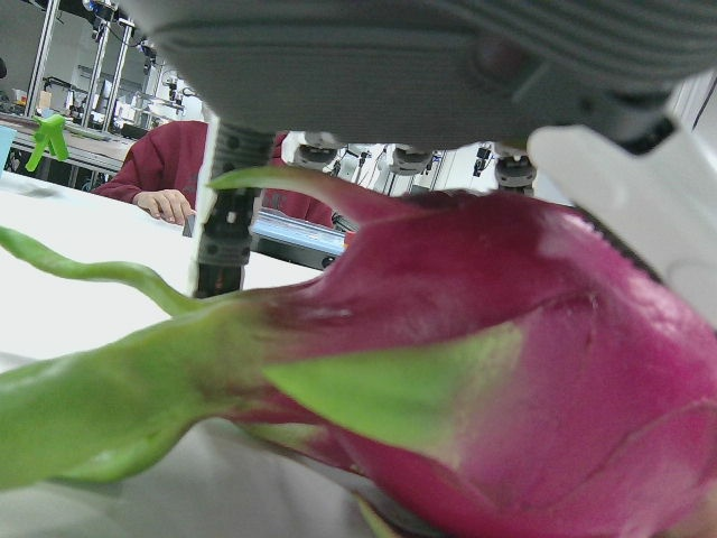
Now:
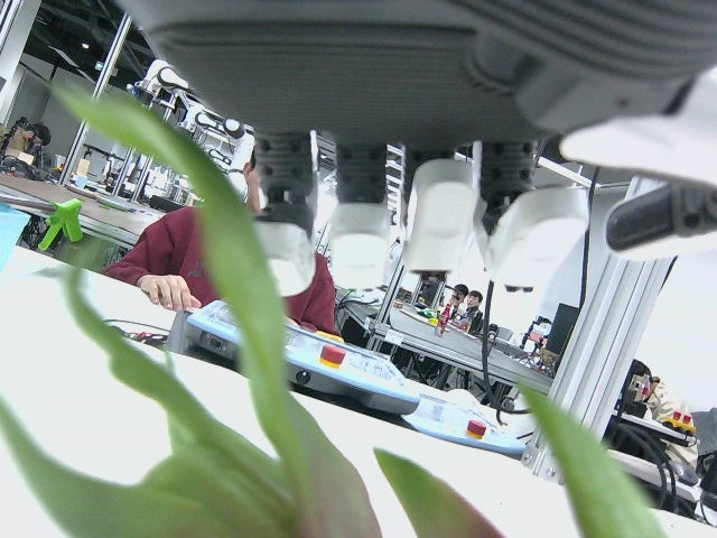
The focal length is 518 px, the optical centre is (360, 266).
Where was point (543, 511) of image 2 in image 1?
hidden
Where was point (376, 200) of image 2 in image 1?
moved
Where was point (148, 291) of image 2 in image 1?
[147, 208]
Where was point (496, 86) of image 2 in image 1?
on the gripper
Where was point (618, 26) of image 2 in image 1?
on the gripper
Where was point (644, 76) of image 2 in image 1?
on the gripper
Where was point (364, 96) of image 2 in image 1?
on the gripper
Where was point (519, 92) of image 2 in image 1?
on the gripper
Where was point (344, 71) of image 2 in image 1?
on the gripper
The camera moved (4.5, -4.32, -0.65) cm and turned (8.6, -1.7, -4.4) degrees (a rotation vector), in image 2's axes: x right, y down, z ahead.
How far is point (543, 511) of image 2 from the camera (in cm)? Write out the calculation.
In image 1: hidden, so can't triangulate
Depth by eye ≈ 45.1 cm
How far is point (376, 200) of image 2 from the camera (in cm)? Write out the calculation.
In image 1: it moved, so can't triangulate
Depth by eye ≈ 13.7 cm
